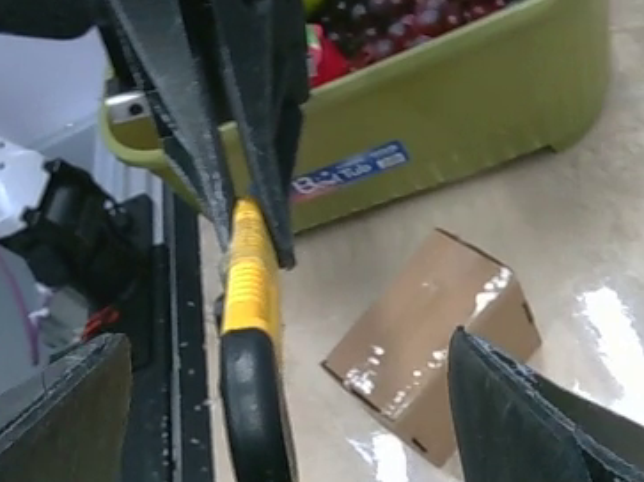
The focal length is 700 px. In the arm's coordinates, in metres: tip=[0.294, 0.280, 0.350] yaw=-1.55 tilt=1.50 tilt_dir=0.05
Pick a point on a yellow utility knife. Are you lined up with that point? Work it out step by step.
Yellow utility knife: at (261, 442)
Spot straight below the gripper: (286, 346)
Offset right in the image ≈ 0.008 m (measured parallel to the ground, though from here the point appears left of the landing spot)
Offset up in the image ≈ -0.031 m
Image right, in the arm's axes = (cos(yaw), sin(yaw)) = (cos(-1.55), sin(-1.55)) = (0.021, -1.000)
Image up, in the arm's axes = (-sin(yaw), cos(yaw)) = (1.000, 0.021)
Move = offset right · image right + offset up · image up = 0.008 · (0.021, -1.000) + (-0.031) · (1.000, 0.021) = (-0.031, -0.009) m
New position = tip + move = (0.294, 0.280) + (-0.031, -0.009) = (0.263, 0.271) m
Length of the move = √((-0.031)² + (-0.009)²) = 0.032 m
Lined up (within 0.02 m)? 0.032 ≥ 0.02, so no
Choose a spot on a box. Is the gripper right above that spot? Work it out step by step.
Box: at (391, 358)
Spot straight below the gripper: (286, 346)
Offset right in the image ≈ -0.043 m (measured parallel to the ground, though from here the point appears right of the landing spot)
Offset up in the image ≈ 0.114 m
Image right, in the arm's axes = (cos(yaw), sin(yaw)) = (cos(-1.55), sin(-1.55)) = (0.021, -1.000)
Image up, in the arm's axes = (-sin(yaw), cos(yaw)) = (1.000, 0.021)
Move = offset right · image right + offset up · image up = -0.043 · (0.021, -1.000) + 0.114 · (1.000, 0.021) = (0.113, 0.045) m
New position = tip + move = (0.294, 0.280) + (0.113, 0.045) = (0.407, 0.325) m
Length of the move = √(0.113² + 0.045²) = 0.122 m
Lined up (within 0.02 m)? 0.122 ≥ 0.02, so no
